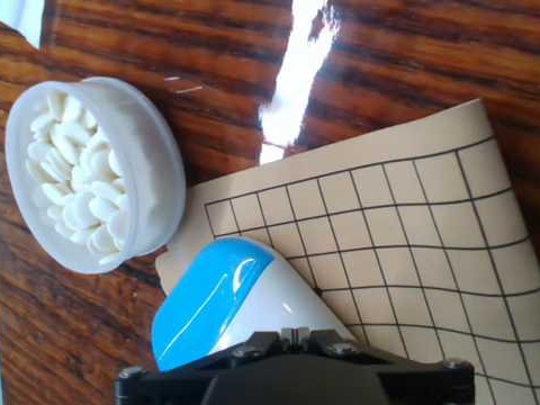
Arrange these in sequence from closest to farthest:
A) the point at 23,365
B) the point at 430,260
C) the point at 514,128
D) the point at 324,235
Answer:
the point at 514,128
the point at 430,260
the point at 324,235
the point at 23,365

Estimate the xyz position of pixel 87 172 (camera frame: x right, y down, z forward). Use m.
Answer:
(-0.116, -0.019, 0.333)

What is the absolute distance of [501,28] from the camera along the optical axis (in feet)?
0.696

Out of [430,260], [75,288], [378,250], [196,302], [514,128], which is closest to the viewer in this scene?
[514,128]

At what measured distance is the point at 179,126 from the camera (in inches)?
13.33

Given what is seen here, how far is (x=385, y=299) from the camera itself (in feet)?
0.893

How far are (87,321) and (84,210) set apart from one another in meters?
0.161

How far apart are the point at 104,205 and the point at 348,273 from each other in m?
0.162

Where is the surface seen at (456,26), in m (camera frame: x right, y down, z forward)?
(0.083, -0.079, 0.222)

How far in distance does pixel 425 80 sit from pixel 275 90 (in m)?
0.087

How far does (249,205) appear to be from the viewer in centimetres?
31.5

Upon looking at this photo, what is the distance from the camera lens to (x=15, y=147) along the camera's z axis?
36.2 centimetres

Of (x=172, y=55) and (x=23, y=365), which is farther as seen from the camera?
(x=23, y=365)

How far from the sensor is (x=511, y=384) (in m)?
0.226

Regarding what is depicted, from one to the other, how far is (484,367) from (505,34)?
0.152 meters

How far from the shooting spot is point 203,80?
0.317 metres

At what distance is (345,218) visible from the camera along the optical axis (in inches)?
10.78

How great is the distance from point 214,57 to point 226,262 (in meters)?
0.123

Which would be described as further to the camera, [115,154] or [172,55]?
[172,55]

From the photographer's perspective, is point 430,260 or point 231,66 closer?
point 430,260

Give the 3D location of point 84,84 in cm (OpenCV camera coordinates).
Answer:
(-11.5, -7.3, 32.5)

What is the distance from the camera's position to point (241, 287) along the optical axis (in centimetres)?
29.6

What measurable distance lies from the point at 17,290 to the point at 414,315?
1.387 ft
